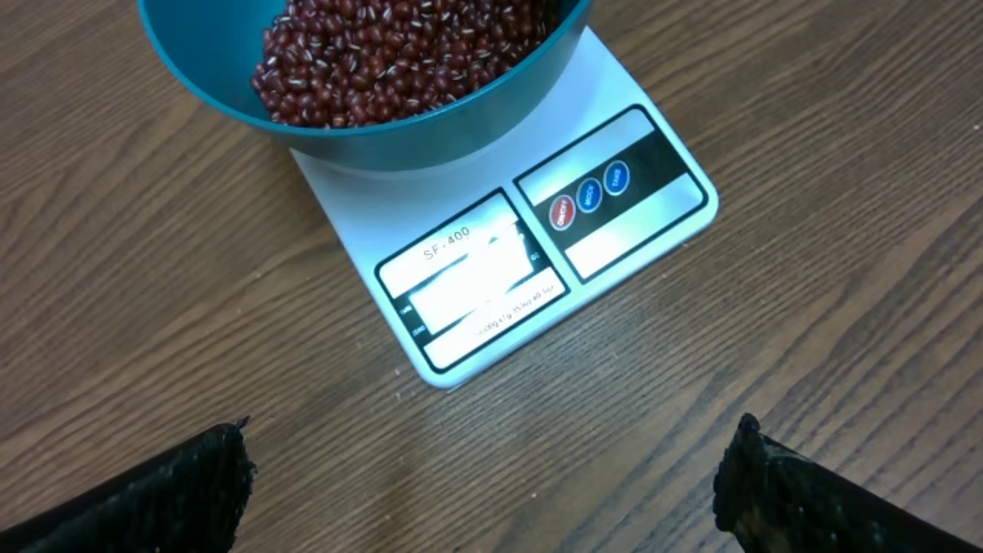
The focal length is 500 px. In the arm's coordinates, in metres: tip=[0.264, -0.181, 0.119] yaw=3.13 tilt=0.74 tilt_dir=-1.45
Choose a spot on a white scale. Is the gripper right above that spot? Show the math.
White scale: pixel (496, 237)
Going straight down, the gripper lands at: (524, 436)
Error right in the image ≈ -0.011 m
Error up in the image ≈ 0.084 m
Image right, in the arm's axes = (cos(yaw), sin(yaw)) = (cos(3.13), sin(3.13)) = (-1.000, 0.012)
Image up, in the arm's axes = (-sin(yaw), cos(yaw)) = (-0.012, -1.000)
Move = error right × image right + error up × image up = -0.011 × (-1.000, 0.012) + 0.084 × (-0.012, -1.000) = (0.010, -0.084) m
New position = tip + move = (0.264, -0.181) + (0.010, -0.084) = (0.274, -0.265) m
Length of the move = √(0.010² + (-0.084)²) = 0.085 m
Lined up (within 0.02 m)? 0.085 ≥ 0.02, so no
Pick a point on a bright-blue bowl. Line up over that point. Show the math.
Bright-blue bowl: pixel (203, 31)
Going straight down, the gripper lands at: (524, 436)
Error right in the image ≈ -0.118 m
Error up in the image ≈ 0.149 m
Image right, in the arm's axes = (cos(yaw), sin(yaw)) = (cos(3.13), sin(3.13)) = (-1.000, 0.012)
Image up, in the arm's axes = (-sin(yaw), cos(yaw)) = (-0.012, -1.000)
Move = error right × image right + error up × image up = -0.118 × (-1.000, 0.012) + 0.149 × (-0.012, -1.000) = (0.116, -0.150) m
New position = tip + move = (0.264, -0.181) + (0.116, -0.150) = (0.380, -0.331) m
Length of the move = √(0.116² + (-0.150)²) = 0.190 m
Lined up to begin with (within 0.02 m)? 0.190 ≥ 0.02, so no
